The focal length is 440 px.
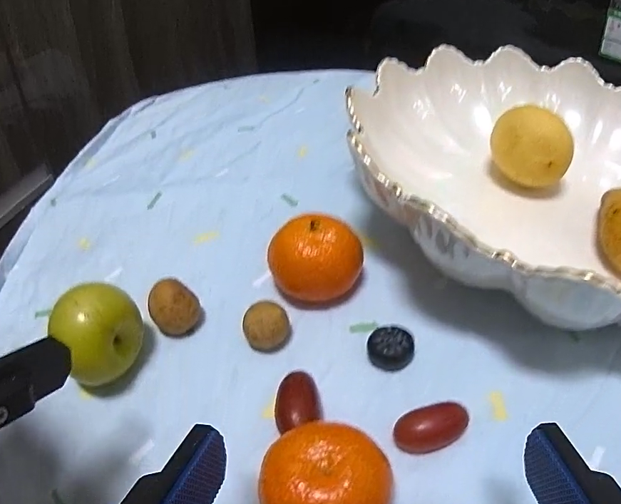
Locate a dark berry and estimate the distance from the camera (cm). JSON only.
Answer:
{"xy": [391, 346], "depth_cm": 18.4}

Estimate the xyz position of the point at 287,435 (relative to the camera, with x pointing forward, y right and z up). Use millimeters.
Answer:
(138, -9, -61)

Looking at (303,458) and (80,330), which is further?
(80,330)

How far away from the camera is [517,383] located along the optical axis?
17.1 centimetres

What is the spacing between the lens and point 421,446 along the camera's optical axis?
0.150 meters

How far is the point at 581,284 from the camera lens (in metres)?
0.125

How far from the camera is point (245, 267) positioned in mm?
244

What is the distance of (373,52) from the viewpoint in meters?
0.602

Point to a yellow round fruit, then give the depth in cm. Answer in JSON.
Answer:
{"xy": [532, 145], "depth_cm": 23.4}

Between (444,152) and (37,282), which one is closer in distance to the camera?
(37,282)

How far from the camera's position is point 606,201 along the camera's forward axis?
21.6 centimetres

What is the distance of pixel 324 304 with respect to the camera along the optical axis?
21.9cm

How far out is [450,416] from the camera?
0.502 ft

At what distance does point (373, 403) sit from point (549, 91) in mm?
295

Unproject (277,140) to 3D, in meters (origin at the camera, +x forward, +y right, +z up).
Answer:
(0.349, -0.028, 0.091)

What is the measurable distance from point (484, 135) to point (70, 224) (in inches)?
12.45

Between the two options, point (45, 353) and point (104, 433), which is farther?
point (104, 433)

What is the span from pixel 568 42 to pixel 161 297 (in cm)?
52.1

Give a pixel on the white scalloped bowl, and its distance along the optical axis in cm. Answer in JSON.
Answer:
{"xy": [510, 273], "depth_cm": 15.1}

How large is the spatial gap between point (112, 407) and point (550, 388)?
20.2cm
